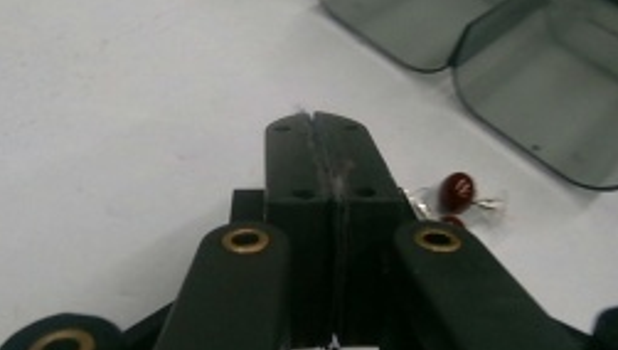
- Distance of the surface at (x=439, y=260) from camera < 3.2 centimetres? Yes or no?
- no
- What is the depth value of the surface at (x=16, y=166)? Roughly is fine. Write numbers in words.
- thirteen centimetres
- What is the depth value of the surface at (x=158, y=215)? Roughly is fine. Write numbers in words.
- thirteen centimetres
